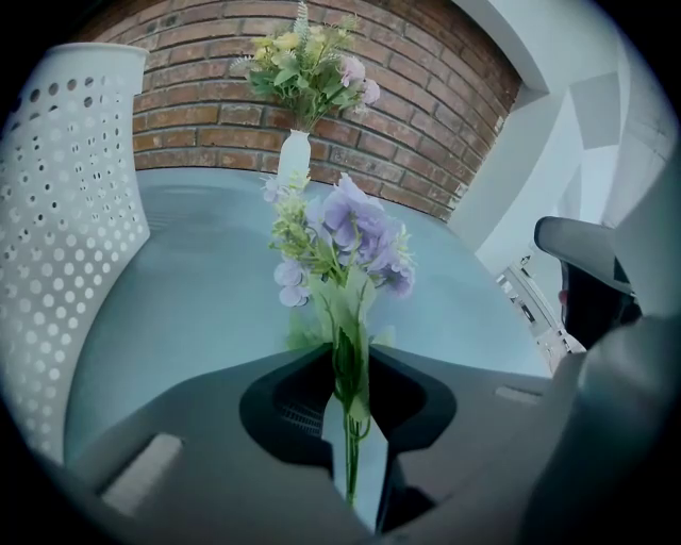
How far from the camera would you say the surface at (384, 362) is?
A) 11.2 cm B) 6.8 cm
B
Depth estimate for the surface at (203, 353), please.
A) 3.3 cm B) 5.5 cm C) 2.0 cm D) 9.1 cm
D
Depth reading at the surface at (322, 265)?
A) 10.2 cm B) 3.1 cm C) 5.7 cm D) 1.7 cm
A
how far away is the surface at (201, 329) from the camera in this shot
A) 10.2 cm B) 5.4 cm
A
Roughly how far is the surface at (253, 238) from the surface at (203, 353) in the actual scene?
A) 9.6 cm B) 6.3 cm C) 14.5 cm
C
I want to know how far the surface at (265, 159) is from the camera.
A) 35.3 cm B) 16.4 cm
A
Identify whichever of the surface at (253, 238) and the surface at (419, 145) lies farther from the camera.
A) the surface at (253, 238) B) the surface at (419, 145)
B
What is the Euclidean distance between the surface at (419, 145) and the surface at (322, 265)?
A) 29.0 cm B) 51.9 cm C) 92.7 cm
B
